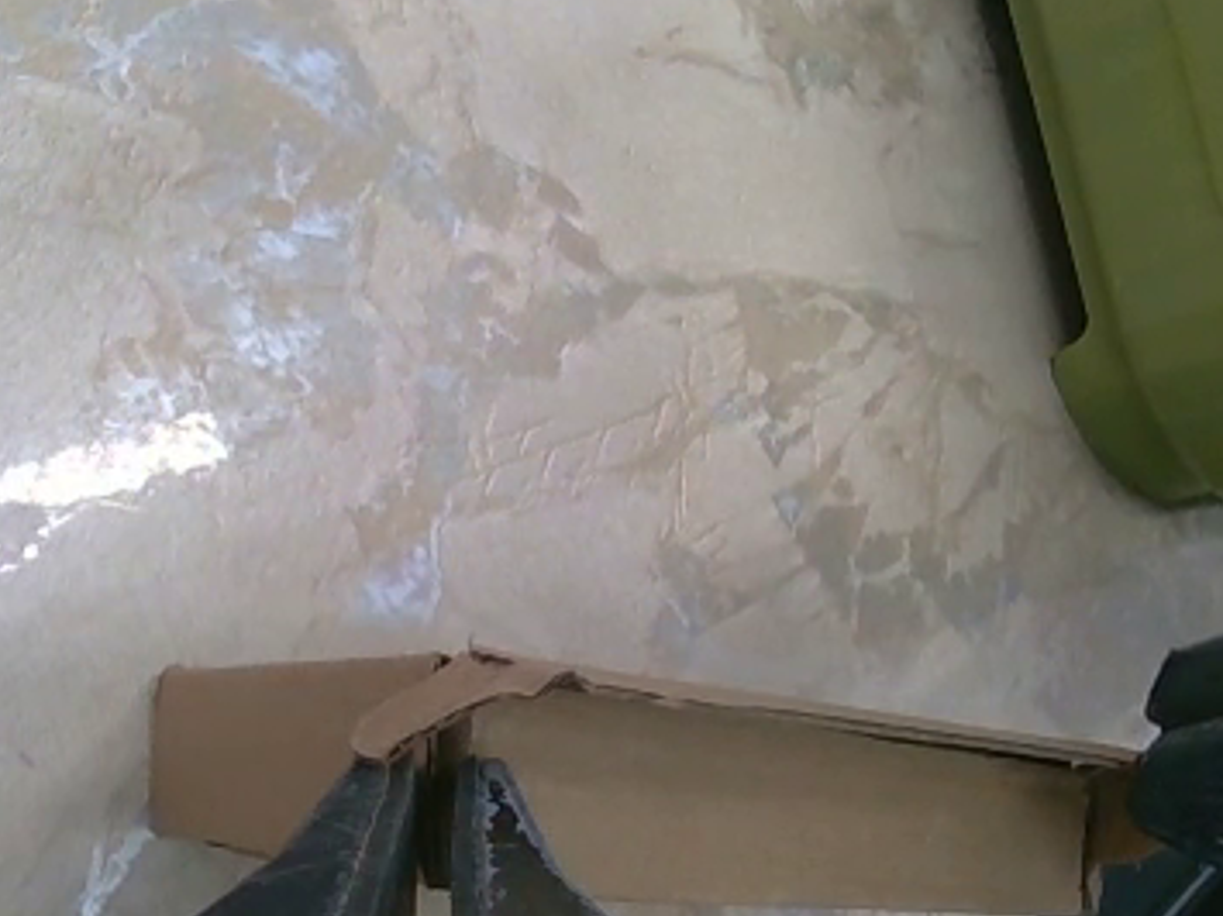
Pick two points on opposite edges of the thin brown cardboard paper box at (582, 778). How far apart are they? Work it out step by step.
Physical size ~ 15.4 cm
Edges: (157, 725), (1145, 849)
Apparent size = sqrt((1145 - 157)**2 + (849 - 725)**2) = 996 px
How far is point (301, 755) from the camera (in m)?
0.169
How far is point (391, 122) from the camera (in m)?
0.269
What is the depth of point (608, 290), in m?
0.295
